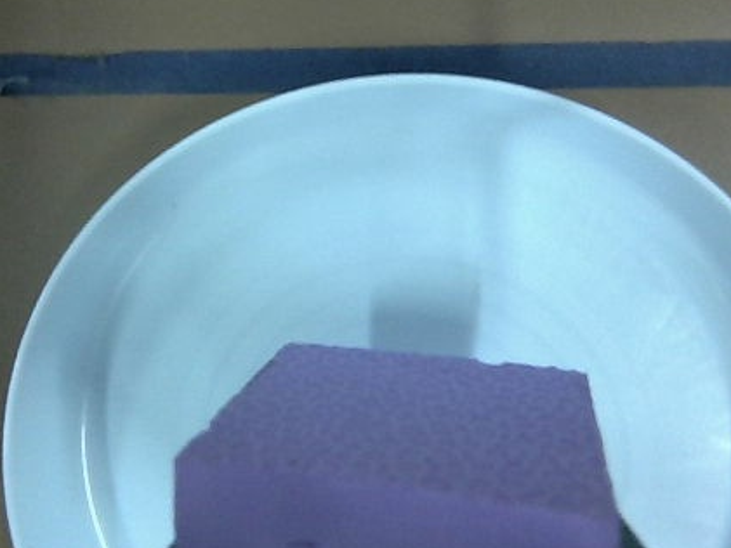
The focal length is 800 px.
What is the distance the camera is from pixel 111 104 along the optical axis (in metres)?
0.192

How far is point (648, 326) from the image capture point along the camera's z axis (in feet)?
0.639

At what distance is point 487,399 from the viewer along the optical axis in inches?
5.76

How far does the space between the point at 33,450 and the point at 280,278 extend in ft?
0.252

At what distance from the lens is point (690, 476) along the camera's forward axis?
0.660ft

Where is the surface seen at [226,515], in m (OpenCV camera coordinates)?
(-0.021, 0.036, 0.120)

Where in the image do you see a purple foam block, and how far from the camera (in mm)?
[400,498], 117 mm

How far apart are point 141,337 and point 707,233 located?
13.8 centimetres

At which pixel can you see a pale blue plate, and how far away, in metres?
[294,240], 0.196 metres

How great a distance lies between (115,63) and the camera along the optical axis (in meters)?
0.193

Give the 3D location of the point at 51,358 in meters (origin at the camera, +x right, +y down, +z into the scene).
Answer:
(-0.079, 0.021, 0.200)

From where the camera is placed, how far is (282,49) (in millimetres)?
190

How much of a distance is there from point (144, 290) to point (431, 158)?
0.079 metres

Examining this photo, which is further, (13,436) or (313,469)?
(13,436)

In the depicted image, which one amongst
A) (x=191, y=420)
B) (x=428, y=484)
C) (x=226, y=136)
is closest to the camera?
(x=428, y=484)

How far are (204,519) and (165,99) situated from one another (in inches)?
4.34

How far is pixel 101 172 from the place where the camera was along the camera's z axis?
19.4 cm

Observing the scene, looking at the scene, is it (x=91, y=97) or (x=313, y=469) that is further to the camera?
(x=91, y=97)

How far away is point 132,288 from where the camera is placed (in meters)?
0.200
